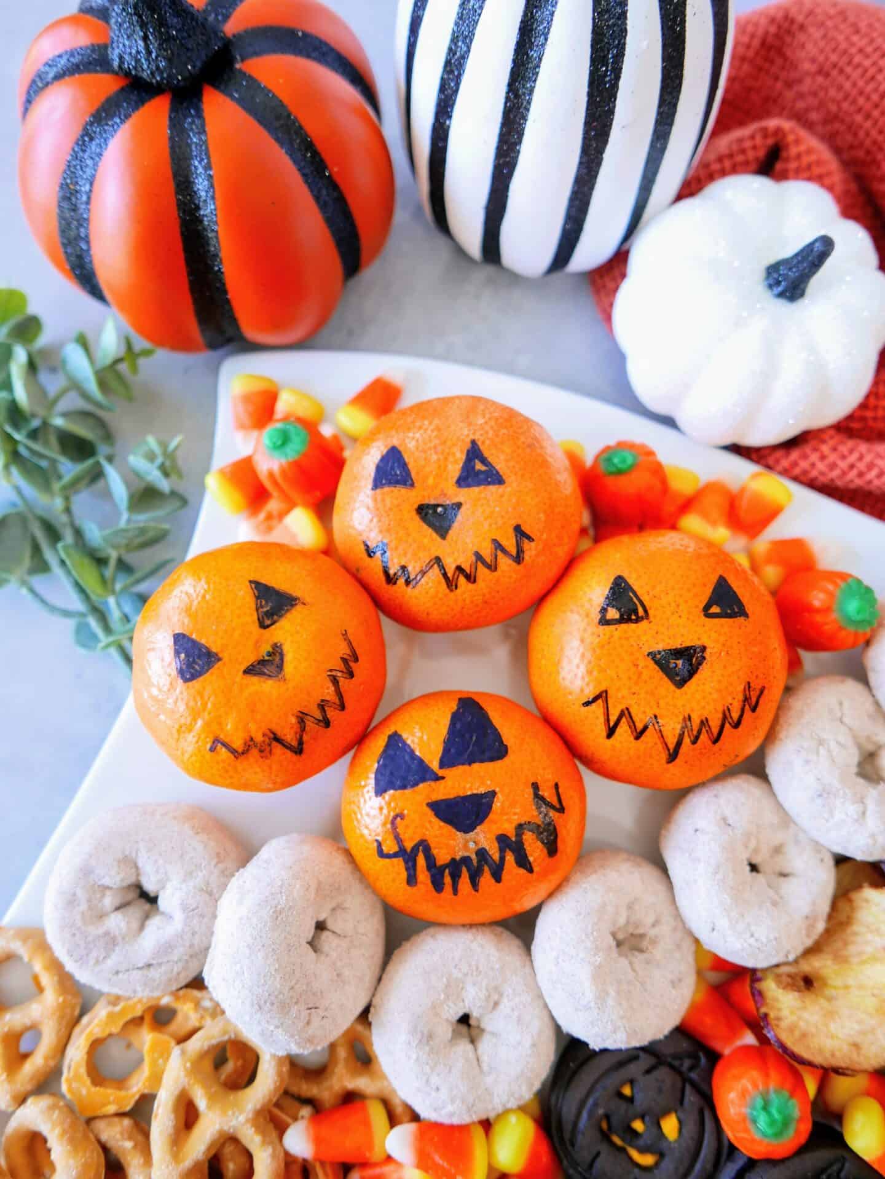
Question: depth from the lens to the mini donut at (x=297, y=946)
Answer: 25.9 centimeters.

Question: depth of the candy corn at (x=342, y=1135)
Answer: 27.7 centimeters.

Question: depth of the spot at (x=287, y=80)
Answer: 27.5 centimeters.

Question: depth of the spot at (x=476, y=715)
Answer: 26.0 centimeters.

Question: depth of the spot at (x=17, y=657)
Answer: 34.5 centimeters.

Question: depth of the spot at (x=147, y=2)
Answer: 25.9 centimeters.

